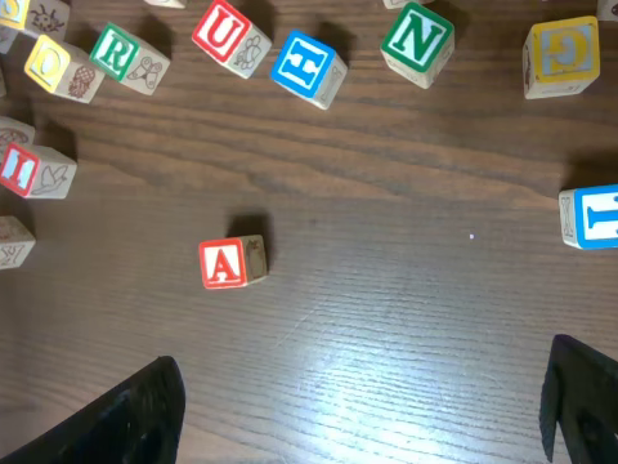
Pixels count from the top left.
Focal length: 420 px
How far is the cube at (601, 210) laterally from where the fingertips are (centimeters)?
Right by 12.0 cm.

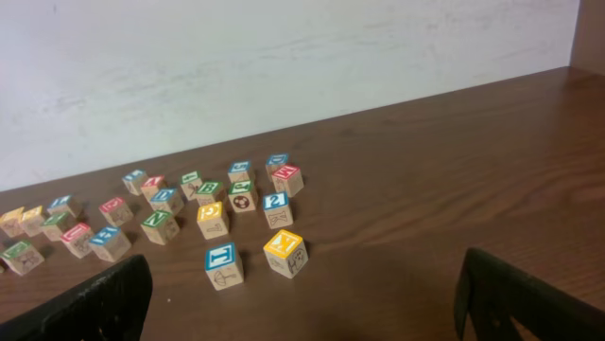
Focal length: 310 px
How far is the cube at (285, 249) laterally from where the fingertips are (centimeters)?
Left by 1.5 cm.

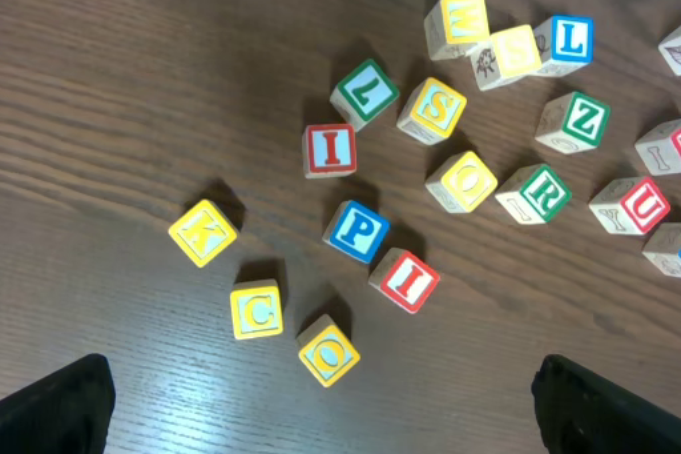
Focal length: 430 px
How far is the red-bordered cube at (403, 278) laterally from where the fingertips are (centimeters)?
Right by 5.3 cm.

